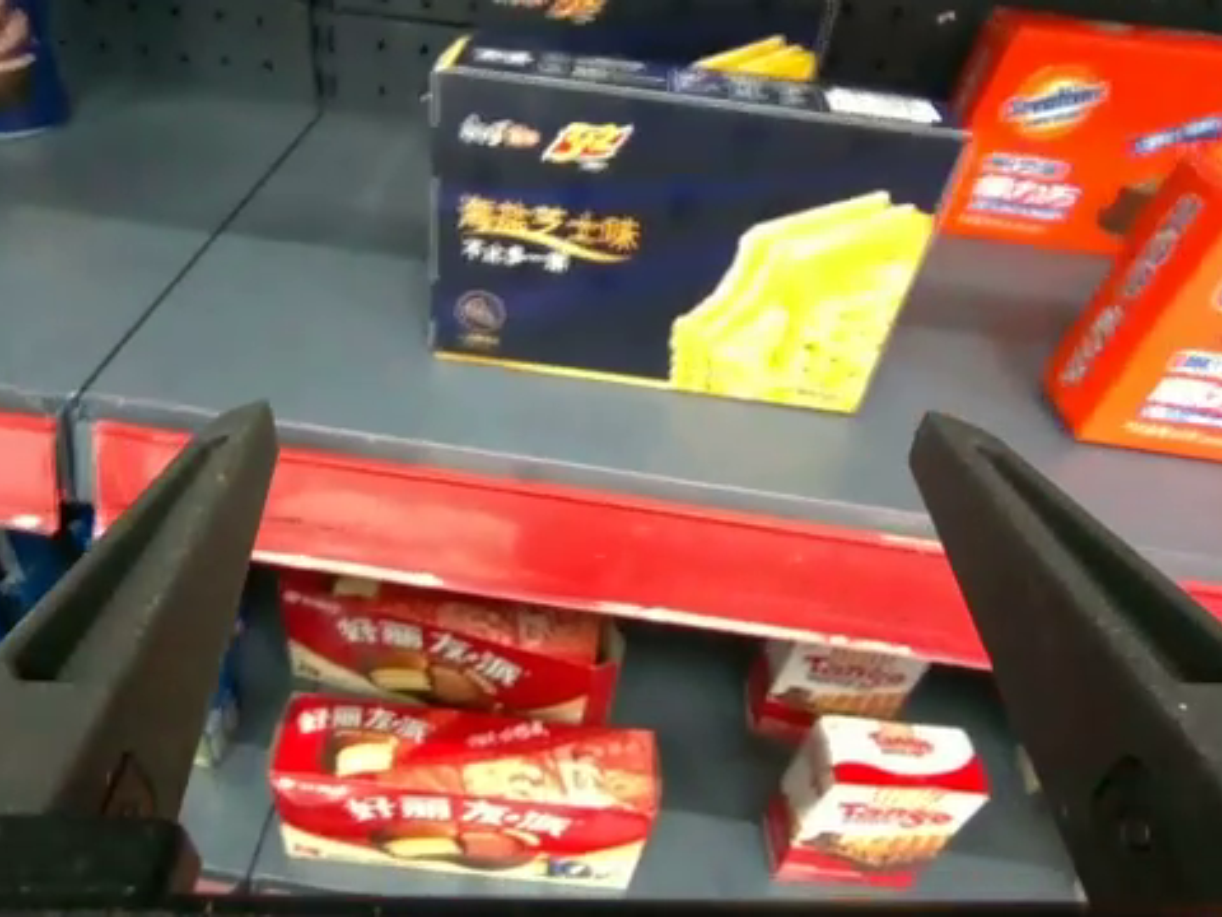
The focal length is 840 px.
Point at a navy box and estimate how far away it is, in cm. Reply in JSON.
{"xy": [642, 182], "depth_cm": 28.0}
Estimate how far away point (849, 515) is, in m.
0.294
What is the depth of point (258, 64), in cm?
49.1
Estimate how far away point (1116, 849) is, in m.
0.080
